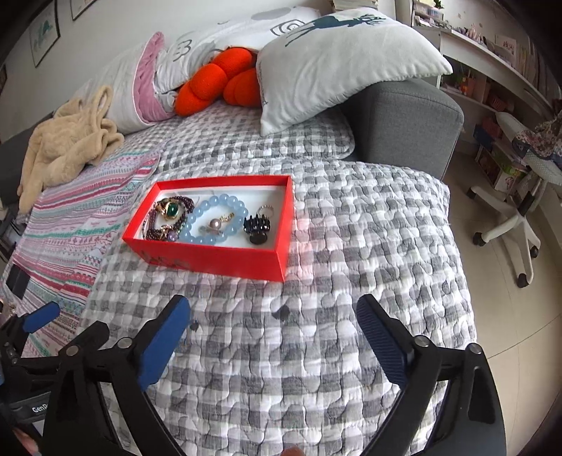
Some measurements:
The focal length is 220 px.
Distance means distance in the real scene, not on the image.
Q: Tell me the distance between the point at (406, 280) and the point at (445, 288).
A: About 5.4 centimetres
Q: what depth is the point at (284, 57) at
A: About 31.9 centimetres
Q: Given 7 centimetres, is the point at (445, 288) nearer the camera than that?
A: No
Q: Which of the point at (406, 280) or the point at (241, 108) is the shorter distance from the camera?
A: The point at (406, 280)
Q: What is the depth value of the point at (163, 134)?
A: About 64.3 centimetres
